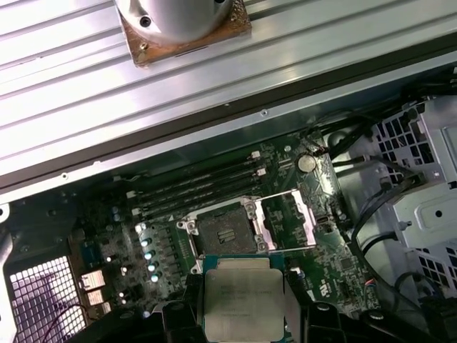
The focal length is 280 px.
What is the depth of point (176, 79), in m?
0.361
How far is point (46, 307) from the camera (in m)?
0.244
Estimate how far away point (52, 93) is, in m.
0.359
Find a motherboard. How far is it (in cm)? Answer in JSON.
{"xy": [267, 196], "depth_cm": 32.9}
